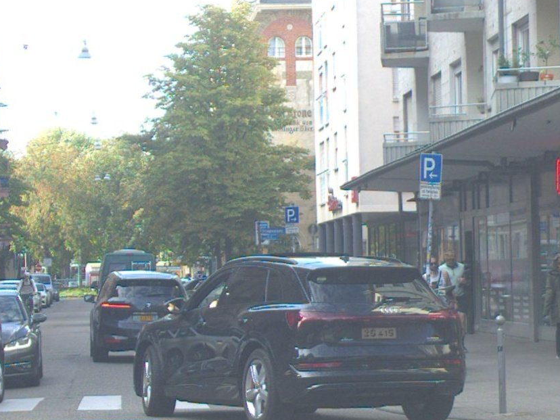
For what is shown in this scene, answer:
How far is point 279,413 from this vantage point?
844 inches

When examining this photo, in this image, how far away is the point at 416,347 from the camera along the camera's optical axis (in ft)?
68.1

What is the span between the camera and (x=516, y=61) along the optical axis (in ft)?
148

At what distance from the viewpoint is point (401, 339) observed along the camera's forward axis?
67.5 ft

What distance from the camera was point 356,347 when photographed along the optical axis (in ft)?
68.1

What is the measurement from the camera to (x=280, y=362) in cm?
2146

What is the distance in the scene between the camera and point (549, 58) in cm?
3800

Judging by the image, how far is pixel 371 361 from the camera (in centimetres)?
2037

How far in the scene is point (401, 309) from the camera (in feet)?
68.5

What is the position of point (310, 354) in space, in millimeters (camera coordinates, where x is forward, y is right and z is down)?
(20860, 273, 1289)
